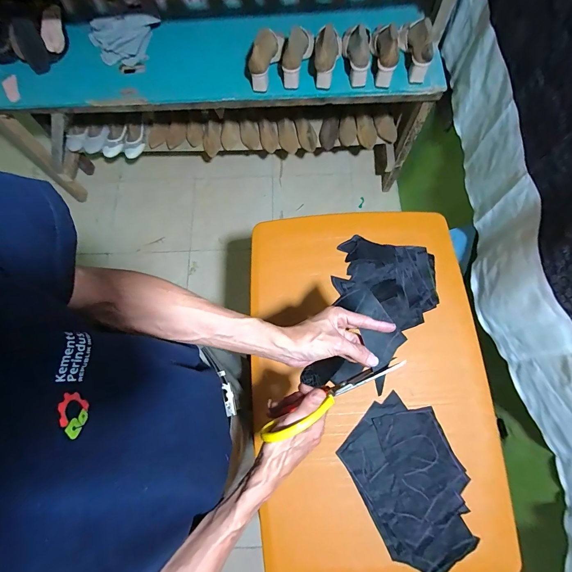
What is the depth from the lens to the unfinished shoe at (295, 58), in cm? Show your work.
Edge pixels: (303, 28), (287, 89)
Real size across the line of sight ~ 20.4 cm
Size in the image = sqrt((303 - 287)**2 + (89 - 28)**2) = 63 px
Focal length ~ 320 px
Depth = focal length * real size / size in the image = 320 * 20.4 / 63 = 103.6 cm
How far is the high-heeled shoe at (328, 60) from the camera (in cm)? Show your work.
Edge pixels: (329, 24), (324, 90)
Real size across the line of sight ~ 21.0 cm
Size in the image = sqrt((329 - 324)**2 + (90 - 24)**2) = 66 px
Depth = focal length * real size / size in the image = 320 * 21.0 / 66 = 101.8 cm
